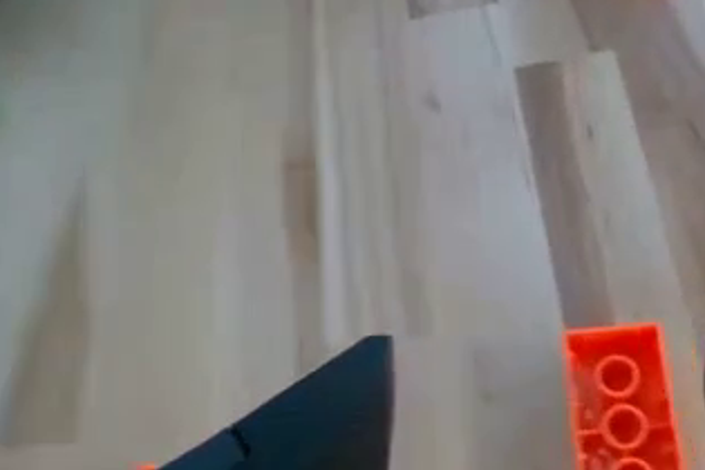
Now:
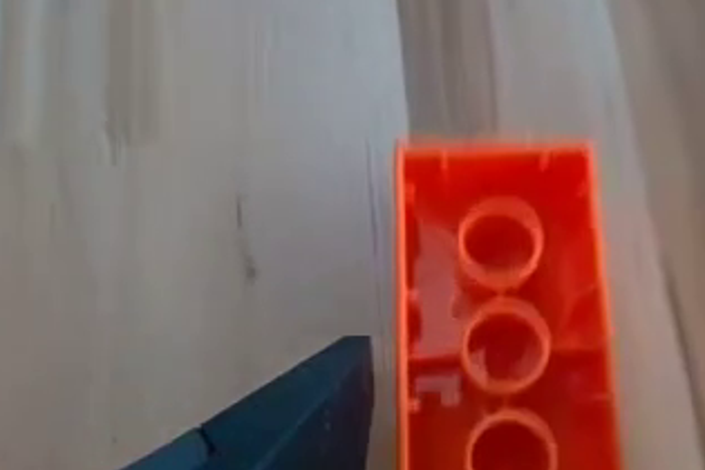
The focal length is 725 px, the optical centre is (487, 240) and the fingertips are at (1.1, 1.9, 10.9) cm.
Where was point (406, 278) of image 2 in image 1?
[572, 396]
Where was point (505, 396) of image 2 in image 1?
[627, 450]
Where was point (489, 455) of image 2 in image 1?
out of view
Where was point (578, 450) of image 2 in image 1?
out of view
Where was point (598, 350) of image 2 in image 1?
[669, 426]
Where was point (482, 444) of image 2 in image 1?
out of view
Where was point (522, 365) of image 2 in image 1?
[632, 435]
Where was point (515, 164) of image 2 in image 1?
[622, 336]
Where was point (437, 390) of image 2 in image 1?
[594, 449]
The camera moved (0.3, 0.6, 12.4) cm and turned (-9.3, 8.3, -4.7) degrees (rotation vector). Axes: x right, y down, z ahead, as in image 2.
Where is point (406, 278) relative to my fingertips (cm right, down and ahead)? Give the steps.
Match in image 1: (572, 396)
Lens distortion: small
Without the rotation = (572, 396) rotated by (9.3, -8.3, 4.7) degrees = (458, 277)
Parallax in x = 458 - 406 = 52 px
Pixels from centre = 458 - 487 = -29 px
Depth = (focal length * move right - pixels from centre * move ahead) / parallax = (725 * 0.3 - (-29) * 12.4) / 52 = (217.5 - (-359.6)) / 52 = 577.1 / 52 = 11.1 cm
Right of the camera = (x - centre x) * depth / focal length = (406 - 487) * 11.1 / 725 = -1.2 cm
Down from the camera = (y - centre y) * depth / focal length = (278 - 240) * 11.1 / 725 = 0.6 cm
From the fingertips = (right, down, depth) - fingertips = (-1.2, 0.6, 11.1) - (1.1, 1.9, 10.9) = (-2.3, -1.3, 0.2) cm
Between the fingers? maybe
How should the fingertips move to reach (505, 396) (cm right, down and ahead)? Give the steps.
Match in image 1: (627, 450)
Lens distortion: small
Without the rotation = (627, 450) rotated by (9.3, -8.3, 4.7) degrees = (505, 331)
Parallax in y = 331 - 396 = -65 px
Pixels from centre = 331 - 240 = 91 px
Depth = (focal length * move down - pixels from centre * move ahead) / parallax = (725 * 0.6 - 91 * 12.4) / (-65) = (435 - 1128.4) / (-65) = -693.4 / (-65) = 10.7 cm
Right of the camera = (x - centre x) * depth / focal length = (505 - 487) * 10.7 / 725 = 0.3 cm
Down from the camera = (y - centre y) * depth / focal length = (396 - 240) * 10.7 / 725 = 2.3 cm
From the fingertips = (right, down, depth) - fingertips = (0.3, 2.3, 10.7) - (1.1, 1.9, 10.9) = (-0.8, 0.4, -0.2) cm
Between the fingers? yes
